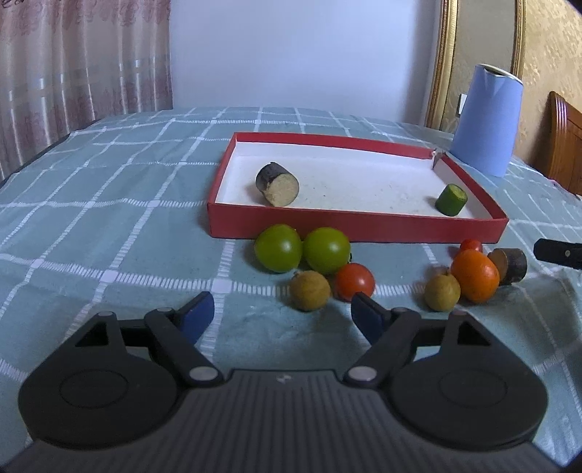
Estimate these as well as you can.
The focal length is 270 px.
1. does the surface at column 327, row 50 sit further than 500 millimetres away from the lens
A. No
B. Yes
B. Yes
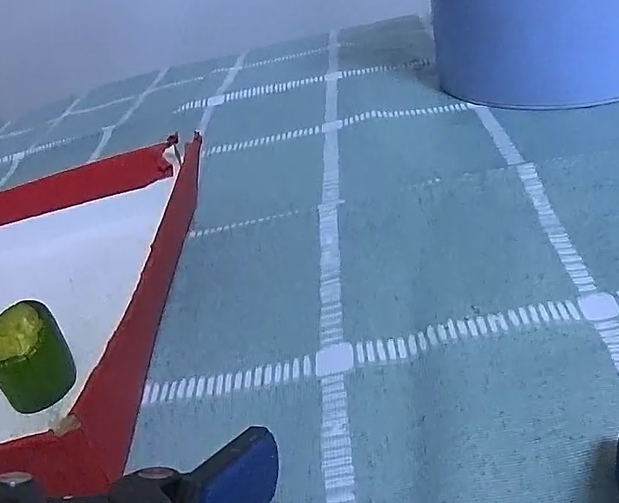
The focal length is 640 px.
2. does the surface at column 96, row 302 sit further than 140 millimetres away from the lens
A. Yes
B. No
A. Yes
